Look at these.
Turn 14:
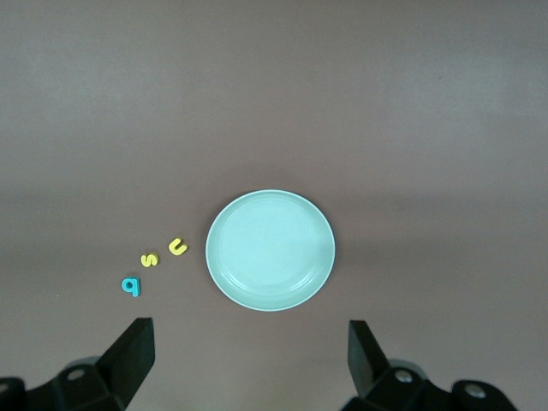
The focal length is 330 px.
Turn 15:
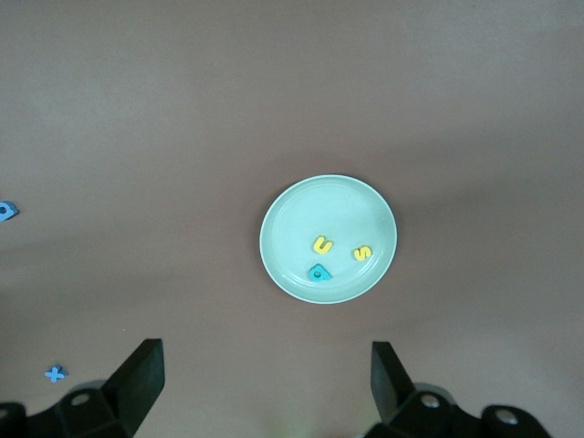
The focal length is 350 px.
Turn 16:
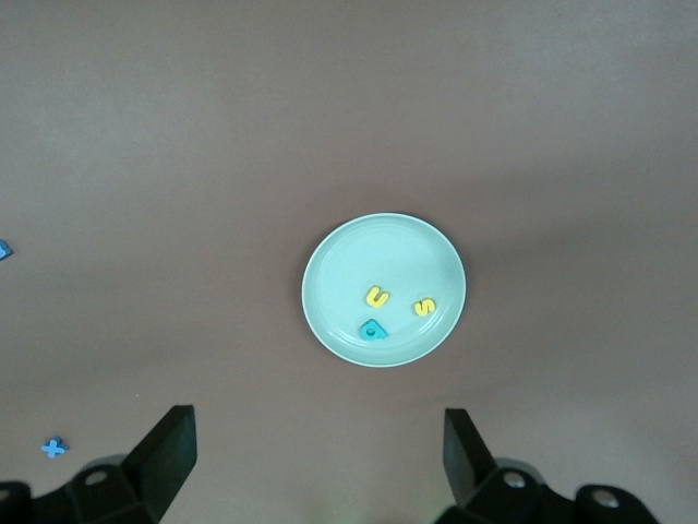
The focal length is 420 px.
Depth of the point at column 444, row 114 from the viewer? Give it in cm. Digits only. 47.4
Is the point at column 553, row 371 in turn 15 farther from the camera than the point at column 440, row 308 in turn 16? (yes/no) Yes.
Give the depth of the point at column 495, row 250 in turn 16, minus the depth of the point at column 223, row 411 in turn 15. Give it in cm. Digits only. -9.5
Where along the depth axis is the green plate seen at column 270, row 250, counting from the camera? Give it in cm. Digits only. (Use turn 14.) 52.9
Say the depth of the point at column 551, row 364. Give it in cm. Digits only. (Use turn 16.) 57.0
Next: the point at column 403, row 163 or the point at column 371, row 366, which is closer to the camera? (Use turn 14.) point at column 371, row 366
